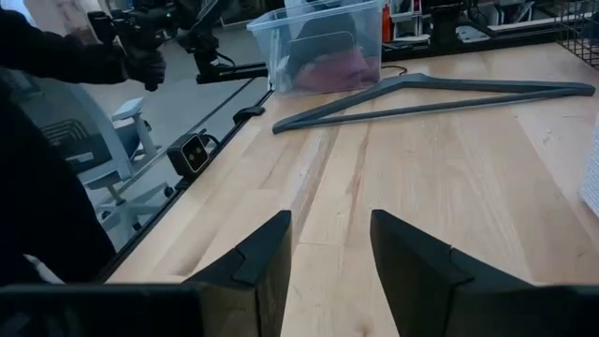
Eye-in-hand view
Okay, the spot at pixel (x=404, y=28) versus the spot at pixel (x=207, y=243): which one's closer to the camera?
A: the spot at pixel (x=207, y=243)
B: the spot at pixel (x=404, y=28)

A

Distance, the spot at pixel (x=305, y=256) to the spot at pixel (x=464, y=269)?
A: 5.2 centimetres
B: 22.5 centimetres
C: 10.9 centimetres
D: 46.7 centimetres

B

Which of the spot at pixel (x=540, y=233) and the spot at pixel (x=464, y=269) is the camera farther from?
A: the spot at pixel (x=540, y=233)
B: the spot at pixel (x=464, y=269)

A

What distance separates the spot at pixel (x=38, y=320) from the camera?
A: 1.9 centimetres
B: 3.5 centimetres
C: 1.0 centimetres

B

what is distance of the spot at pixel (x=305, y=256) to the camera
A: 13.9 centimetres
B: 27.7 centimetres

B

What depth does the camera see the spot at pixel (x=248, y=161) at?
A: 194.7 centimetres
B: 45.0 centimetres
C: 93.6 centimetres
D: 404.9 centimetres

B

